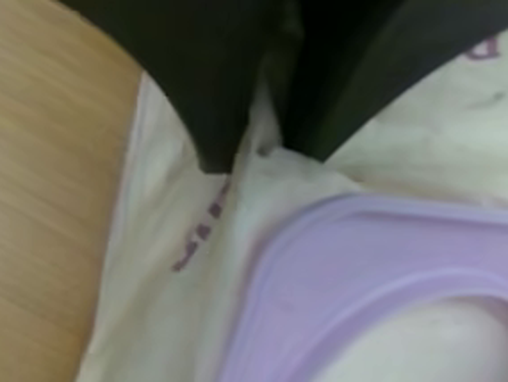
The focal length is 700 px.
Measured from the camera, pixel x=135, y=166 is 16 centimeters away.
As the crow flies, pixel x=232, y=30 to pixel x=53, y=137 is 9 centimeters.
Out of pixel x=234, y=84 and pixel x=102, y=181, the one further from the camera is pixel x=102, y=181.
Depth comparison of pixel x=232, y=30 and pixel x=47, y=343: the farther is pixel x=47, y=343.
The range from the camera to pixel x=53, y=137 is 16 centimeters.
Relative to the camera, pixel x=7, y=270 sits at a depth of 17 centimeters.
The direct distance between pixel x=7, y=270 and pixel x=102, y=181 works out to 3 centimeters.
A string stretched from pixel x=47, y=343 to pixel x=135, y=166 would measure 6 centimeters.
